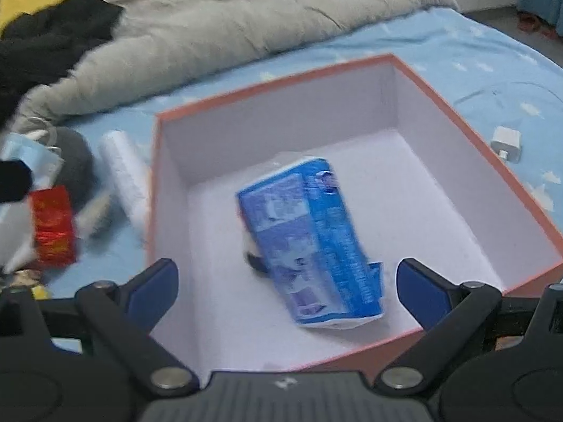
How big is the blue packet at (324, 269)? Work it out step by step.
True span ≈ 14.6 cm
Opposite edges: (275, 172), (354, 326)
Span in pixels = √((354 - 275)² + (326 - 172)²) = 173 px
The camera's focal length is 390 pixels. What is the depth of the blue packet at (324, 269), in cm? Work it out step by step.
Distance = focal length · true span / span in pixels = 390 · 14.6 / 173 = 32.9 cm
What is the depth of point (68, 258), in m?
0.45
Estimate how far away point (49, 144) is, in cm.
47.4
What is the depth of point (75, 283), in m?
0.43
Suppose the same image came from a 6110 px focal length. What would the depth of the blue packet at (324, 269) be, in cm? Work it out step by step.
Distance = focal length · true span / span in pixels = 6110 · 14.6 / 173 = 515.6 cm
